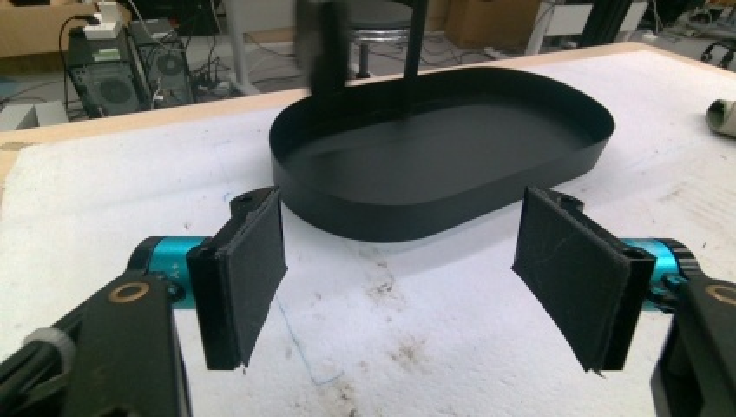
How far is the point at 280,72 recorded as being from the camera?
1.991 m

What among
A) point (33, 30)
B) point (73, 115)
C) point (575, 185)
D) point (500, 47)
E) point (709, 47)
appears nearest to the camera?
point (575, 185)

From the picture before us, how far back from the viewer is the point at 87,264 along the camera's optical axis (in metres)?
0.204

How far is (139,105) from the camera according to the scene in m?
1.232

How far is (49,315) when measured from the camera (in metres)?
0.180

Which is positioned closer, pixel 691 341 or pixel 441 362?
pixel 691 341

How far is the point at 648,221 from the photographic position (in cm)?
26.3

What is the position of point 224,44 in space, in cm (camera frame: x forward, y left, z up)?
(220.1, 84.3, 96.5)

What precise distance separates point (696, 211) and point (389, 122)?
0.247 m

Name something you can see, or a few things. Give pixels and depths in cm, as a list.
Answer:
- black oval tray (417, 216): 22.1 cm

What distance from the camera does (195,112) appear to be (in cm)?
35.0

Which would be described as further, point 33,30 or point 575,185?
point 33,30

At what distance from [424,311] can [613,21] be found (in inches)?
57.07

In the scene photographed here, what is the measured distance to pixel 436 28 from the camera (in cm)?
273.5

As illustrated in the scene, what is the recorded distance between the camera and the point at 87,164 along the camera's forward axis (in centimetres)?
27.2

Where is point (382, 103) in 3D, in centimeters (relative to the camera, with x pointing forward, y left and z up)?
(34.6, -1.3, 9.7)

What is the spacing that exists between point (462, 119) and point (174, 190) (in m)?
0.255

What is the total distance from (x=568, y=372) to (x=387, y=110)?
255 millimetres
